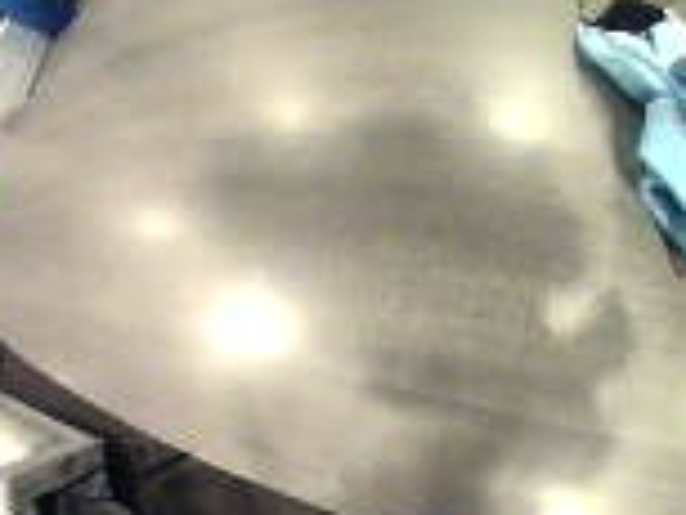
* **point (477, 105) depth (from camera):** 0.227 m
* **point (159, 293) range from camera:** 0.264 m
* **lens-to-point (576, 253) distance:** 0.191 m
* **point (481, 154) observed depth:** 0.219 m
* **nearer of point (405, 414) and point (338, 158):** Point (405, 414)
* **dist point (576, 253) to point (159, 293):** 0.310 m
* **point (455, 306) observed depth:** 0.202 m
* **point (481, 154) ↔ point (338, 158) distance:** 0.095 m
